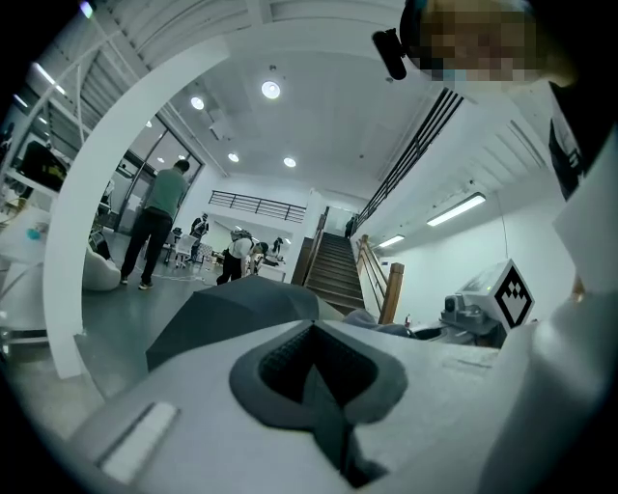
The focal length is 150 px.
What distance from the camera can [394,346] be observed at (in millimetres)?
65

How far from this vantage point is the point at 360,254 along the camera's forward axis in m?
3.797

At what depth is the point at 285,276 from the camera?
192.7cm

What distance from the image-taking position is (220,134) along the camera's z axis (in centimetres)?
399.5

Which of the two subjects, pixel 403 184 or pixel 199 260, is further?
pixel 199 260

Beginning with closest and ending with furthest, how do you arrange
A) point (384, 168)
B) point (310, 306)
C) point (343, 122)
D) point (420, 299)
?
point (310, 306) → point (420, 299) → point (343, 122) → point (384, 168)

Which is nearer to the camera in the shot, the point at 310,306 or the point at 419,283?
the point at 310,306

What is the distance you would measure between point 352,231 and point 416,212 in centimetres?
359.6

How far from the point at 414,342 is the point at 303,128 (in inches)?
232.60

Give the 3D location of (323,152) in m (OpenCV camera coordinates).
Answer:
(0.492, -3.689, 5.014)

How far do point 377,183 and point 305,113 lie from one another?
13.173ft

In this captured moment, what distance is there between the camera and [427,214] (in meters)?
2.433

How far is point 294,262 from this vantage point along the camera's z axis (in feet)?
6.301

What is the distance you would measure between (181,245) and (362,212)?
577.6 cm

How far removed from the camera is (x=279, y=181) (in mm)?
6537

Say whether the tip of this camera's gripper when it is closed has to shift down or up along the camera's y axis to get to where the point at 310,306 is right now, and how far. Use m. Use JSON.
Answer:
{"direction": "down", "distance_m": 0.184}

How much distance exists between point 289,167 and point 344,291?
18.704 ft

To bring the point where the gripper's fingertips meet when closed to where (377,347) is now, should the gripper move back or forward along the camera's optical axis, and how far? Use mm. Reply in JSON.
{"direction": "back", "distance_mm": 43}

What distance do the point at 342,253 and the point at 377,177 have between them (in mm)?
3828

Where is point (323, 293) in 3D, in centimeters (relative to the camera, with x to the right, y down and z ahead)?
(24.6, 81.3, 253.4)

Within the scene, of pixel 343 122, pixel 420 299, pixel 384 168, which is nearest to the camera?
pixel 420 299

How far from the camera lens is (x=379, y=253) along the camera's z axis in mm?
4996

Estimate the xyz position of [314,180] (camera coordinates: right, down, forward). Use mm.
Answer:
(191, -3154, 6417)

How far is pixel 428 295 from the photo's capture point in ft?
7.892

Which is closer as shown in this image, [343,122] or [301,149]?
[343,122]

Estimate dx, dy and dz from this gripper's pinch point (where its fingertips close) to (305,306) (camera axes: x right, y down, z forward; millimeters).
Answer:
(-26, 179, 450)

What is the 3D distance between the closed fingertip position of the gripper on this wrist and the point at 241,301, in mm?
464
